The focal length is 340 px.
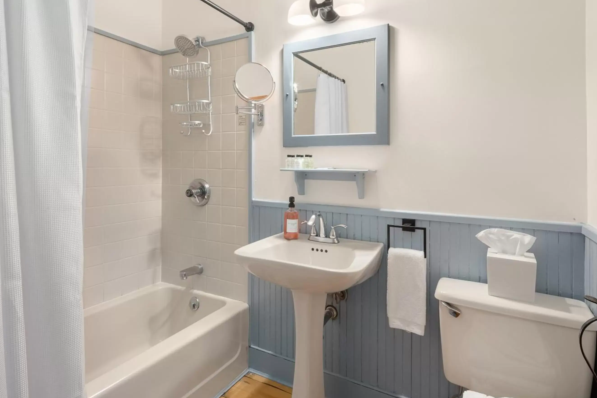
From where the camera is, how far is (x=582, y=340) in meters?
1.04

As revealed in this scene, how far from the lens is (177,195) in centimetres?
229

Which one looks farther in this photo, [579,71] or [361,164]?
[361,164]

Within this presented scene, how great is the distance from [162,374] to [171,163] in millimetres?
1327

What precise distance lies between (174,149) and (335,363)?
5.41 ft

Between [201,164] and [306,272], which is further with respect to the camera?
[201,164]

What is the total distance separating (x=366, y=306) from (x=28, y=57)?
5.18 ft

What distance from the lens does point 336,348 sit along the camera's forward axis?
179 cm

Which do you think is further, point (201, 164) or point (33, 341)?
point (201, 164)

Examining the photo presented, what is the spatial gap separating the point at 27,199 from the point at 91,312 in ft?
4.65

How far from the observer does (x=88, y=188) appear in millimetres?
1933

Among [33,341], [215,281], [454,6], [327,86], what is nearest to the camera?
[33,341]

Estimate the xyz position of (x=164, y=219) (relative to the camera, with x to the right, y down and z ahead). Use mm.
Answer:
(-928, 145, 2355)

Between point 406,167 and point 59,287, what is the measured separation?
4.49ft

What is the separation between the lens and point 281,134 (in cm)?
190

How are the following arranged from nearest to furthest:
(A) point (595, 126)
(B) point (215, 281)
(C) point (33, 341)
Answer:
(C) point (33, 341)
(A) point (595, 126)
(B) point (215, 281)

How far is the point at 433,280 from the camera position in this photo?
60.3 inches

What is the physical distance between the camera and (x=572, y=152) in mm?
1282

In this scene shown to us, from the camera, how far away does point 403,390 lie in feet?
5.29

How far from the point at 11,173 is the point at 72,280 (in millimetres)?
279

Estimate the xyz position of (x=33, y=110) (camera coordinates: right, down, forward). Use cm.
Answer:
(-60, -20, 76)

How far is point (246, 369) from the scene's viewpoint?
2043 millimetres

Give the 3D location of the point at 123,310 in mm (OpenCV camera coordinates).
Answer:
(-1068, 683, 2070)
